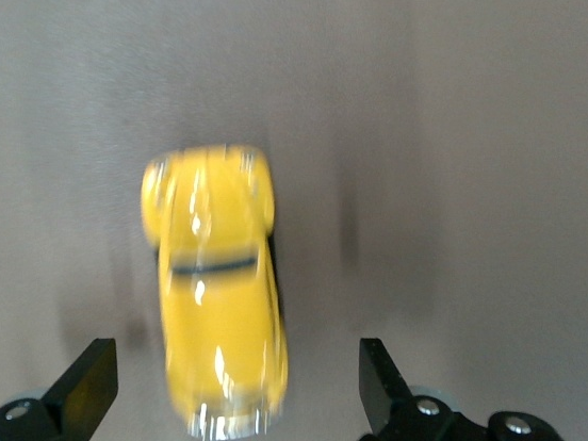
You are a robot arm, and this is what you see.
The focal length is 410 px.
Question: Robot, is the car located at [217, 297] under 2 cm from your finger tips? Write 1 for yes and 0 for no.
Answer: 0

